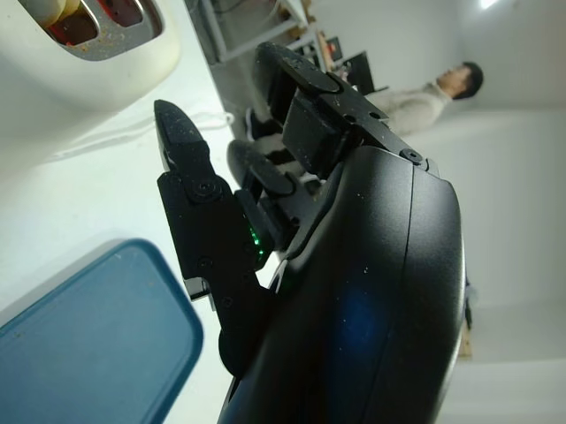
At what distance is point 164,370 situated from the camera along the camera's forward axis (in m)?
0.282

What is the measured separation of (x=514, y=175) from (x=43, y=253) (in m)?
4.350

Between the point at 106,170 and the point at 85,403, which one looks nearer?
the point at 85,403

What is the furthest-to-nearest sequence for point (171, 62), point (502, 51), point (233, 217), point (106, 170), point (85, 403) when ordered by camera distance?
point (502, 51) → point (106, 170) → point (85, 403) → point (171, 62) → point (233, 217)

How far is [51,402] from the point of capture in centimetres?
18.7

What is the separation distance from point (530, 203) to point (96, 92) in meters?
4.487

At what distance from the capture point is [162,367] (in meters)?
0.280

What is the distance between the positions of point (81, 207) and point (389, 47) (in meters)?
4.186

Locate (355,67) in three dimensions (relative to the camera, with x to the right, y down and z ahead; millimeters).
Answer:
(1085, -1849, 3500)

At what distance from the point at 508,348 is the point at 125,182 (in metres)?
4.652

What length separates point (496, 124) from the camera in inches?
123.45

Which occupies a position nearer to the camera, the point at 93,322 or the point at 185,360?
the point at 93,322

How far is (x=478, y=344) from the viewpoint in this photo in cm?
341.7

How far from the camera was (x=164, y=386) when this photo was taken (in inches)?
10.94

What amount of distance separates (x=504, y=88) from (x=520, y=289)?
8.584ft

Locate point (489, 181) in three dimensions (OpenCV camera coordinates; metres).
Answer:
(2.699, -0.324, 3.295)

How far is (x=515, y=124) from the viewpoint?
121.36 inches

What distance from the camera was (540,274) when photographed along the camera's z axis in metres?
3.373

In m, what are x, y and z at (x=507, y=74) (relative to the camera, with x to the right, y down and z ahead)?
(2.781, -1.584, 3.090)

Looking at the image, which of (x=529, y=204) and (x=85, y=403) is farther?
(x=529, y=204)

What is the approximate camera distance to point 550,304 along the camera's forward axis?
3.424m

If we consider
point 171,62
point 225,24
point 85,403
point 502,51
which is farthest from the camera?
point 502,51

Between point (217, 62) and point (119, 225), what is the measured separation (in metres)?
2.617
